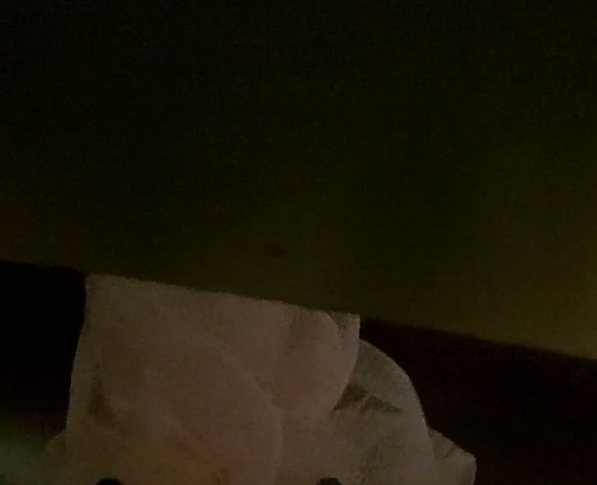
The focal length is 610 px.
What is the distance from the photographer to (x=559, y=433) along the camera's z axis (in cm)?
23.5

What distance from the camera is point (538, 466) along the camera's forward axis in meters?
0.228

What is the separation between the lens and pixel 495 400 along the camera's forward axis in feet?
0.776

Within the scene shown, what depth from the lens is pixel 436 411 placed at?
23.1cm

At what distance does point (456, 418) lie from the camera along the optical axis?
231 millimetres

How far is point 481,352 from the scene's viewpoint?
245 mm
